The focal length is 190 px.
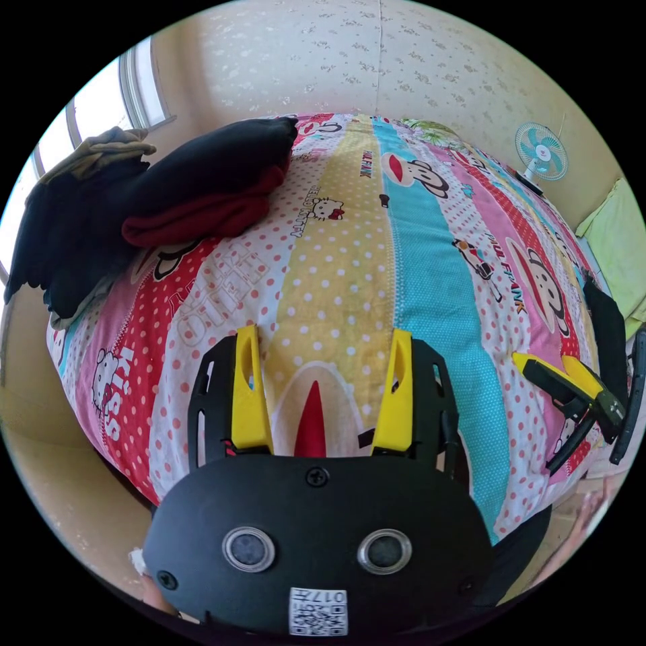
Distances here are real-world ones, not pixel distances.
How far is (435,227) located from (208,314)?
0.324 m

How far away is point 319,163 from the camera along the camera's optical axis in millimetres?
307

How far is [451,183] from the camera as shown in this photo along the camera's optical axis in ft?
1.063

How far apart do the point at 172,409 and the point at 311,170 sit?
42.3 cm

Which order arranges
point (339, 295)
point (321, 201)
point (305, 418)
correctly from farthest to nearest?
point (321, 201), point (339, 295), point (305, 418)

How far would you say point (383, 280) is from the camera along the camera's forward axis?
18.7 cm

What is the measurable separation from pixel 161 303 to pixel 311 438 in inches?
8.46

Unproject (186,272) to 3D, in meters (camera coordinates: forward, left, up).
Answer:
(0.188, 0.172, 0.068)

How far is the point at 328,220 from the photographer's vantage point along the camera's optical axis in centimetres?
22.1

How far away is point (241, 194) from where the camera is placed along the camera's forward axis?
0.612 ft

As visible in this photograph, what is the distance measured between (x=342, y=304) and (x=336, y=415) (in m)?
0.096

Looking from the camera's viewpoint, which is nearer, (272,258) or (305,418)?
(305,418)

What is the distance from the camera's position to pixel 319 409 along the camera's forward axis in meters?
0.136

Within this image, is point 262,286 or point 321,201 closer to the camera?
point 262,286

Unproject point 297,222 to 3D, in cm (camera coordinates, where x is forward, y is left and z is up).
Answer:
(21.9, 3.9, 13.6)

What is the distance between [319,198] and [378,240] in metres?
0.121

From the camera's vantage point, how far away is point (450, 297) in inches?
7.34

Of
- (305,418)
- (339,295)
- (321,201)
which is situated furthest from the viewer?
(321,201)

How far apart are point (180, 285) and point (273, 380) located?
163 mm

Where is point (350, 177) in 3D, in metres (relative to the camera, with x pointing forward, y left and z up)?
(0.282, -0.042, 0.278)

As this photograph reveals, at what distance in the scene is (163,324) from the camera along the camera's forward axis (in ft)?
0.512

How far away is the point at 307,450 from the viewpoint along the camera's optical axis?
4.81 inches
